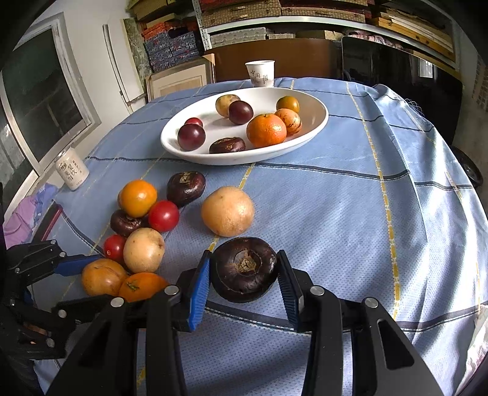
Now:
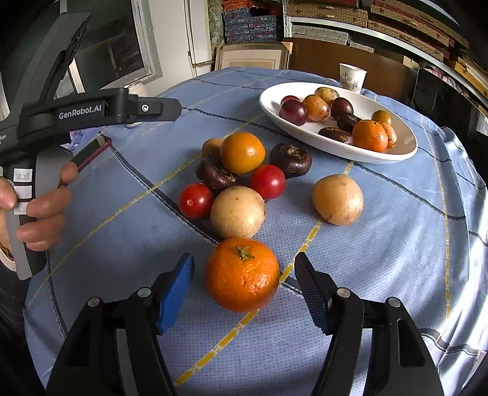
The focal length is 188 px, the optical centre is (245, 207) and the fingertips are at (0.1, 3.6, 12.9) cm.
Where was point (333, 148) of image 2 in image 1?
[222, 160]
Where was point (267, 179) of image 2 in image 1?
[158, 215]
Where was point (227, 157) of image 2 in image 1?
[125, 207]
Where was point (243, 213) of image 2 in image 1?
[140, 252]
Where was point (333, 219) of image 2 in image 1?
[222, 233]
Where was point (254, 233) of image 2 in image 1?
[155, 265]
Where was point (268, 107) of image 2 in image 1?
[169, 139]
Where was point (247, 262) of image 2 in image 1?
[135, 293]
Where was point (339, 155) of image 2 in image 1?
[234, 163]
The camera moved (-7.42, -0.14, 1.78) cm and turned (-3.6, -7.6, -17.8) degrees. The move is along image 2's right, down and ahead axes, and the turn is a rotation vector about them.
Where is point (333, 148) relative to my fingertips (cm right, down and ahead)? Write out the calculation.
In image 1: (222, 160)
Lens distortion: too large to triangulate
Estimated depth ≈ 17.4 cm
Right of the camera ≈ 9.2 cm
Down from the camera ≈ -6.2 cm
From the fingertips = (right, down, depth) − fingertips = (9.2, -6.2, 17.4) − (0.1, 3.6, 12.9) = (9.1, -9.8, 4.5) cm
Is that point where the fingertips would close? no
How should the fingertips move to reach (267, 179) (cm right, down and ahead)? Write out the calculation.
In image 1: (158, 215)
Lens distortion: too large to triangulate
Estimated depth ≈ 15.1 cm
Right of the camera = (x − centre x) × depth ÷ focal length = (267 − 245) × 15.1 ÷ 188 = 1.8 cm
Down from the camera = (y − centre y) × depth ÷ focal length = (179 − 207) × 15.1 ÷ 188 = -2.2 cm
From the fingertips = (right, down, depth) − fingertips = (1.8, -2.2, 15.1) − (0.1, 3.6, 12.9) = (1.7, -5.8, 2.2) cm
Is that point where the fingertips would close? no
